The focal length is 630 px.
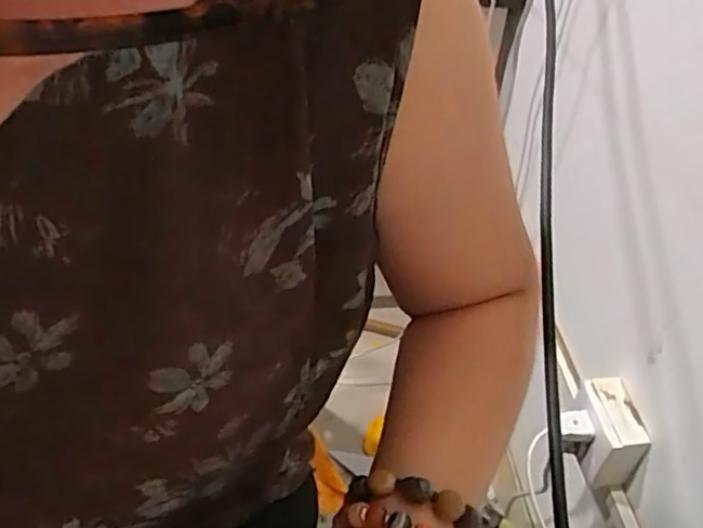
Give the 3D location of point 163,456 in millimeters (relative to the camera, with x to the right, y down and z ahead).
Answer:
(-75, 77, 254)

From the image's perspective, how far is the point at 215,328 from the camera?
0.24m

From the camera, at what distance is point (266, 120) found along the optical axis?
0.21 metres

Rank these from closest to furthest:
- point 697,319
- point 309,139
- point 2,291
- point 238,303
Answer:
point 2,291 → point 309,139 → point 238,303 → point 697,319

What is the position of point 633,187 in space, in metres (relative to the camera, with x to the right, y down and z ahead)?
(0.300, -0.081, 0.669)

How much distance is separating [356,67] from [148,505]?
7.69 inches

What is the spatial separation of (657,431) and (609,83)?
386 millimetres

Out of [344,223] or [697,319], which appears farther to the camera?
[697,319]

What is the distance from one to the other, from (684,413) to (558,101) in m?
0.44

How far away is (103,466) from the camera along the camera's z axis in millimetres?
246

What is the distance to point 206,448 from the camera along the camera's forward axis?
260mm

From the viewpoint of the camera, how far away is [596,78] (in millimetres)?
757

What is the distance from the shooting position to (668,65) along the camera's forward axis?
2.004 ft

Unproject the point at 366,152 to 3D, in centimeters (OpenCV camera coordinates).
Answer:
(0.6, -4.4, 24.7)

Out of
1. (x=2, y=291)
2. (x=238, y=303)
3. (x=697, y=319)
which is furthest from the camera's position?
(x=697, y=319)

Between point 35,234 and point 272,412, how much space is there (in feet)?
0.42

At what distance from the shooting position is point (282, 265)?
248 mm

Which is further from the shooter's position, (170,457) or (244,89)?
(170,457)

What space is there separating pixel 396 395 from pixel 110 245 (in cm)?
21.6

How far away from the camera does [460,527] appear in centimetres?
31.4

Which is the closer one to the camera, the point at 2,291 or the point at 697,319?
the point at 2,291

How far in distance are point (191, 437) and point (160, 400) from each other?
0.082ft

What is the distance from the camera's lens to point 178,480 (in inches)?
10.31
